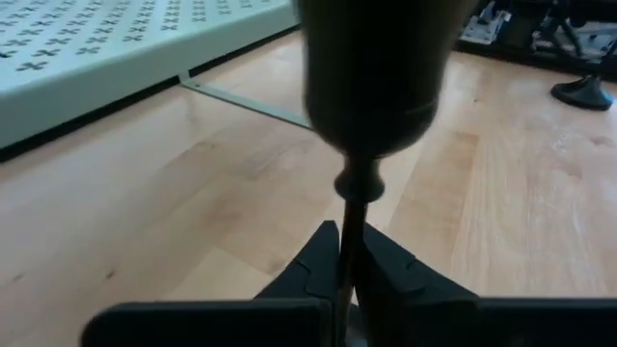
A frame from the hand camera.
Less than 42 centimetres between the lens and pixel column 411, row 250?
yes
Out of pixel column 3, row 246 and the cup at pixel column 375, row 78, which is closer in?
the cup at pixel column 375, row 78
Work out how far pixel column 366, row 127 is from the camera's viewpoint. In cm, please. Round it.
about 7 centimetres
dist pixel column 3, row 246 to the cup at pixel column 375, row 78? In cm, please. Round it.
about 26 centimetres
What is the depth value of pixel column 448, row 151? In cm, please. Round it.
about 31 centimetres
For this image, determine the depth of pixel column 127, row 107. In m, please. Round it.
about 0.34 metres
